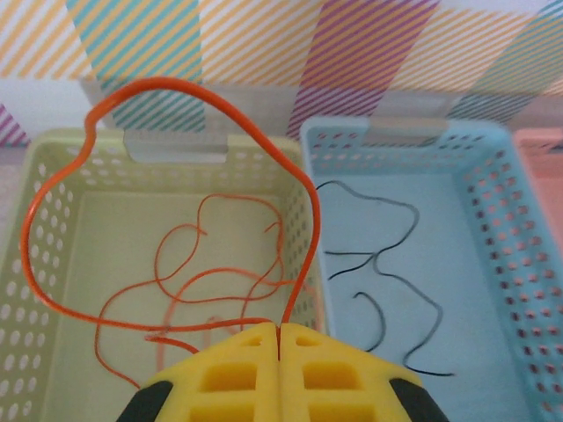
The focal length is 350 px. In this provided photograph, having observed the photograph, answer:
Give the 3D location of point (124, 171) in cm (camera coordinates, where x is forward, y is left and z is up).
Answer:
(29.9, 13.2, 3.5)

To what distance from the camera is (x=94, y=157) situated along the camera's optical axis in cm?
27.9

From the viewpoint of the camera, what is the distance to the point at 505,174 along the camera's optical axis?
0.327 meters

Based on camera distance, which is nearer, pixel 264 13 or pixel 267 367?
pixel 267 367

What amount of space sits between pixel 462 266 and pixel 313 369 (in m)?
0.337

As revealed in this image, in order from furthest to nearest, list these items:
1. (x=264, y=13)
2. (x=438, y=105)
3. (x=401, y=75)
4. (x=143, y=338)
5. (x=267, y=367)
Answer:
(x=438, y=105), (x=401, y=75), (x=143, y=338), (x=264, y=13), (x=267, y=367)

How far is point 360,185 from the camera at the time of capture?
369 mm

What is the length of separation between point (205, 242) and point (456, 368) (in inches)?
10.17

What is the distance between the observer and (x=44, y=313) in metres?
0.258

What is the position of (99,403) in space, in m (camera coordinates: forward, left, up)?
(0.262, 0.135, -0.147)

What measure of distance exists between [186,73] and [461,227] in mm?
316

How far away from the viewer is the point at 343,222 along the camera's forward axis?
34.9cm

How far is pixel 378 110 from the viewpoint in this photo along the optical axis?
1.190 ft

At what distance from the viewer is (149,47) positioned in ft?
0.871

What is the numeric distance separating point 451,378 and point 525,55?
302 mm

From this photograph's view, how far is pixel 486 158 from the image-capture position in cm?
34.5

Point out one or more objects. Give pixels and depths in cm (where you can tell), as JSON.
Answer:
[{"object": "green basket", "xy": [54, 220], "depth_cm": 27.0}, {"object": "orange cable", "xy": [177, 83]}]
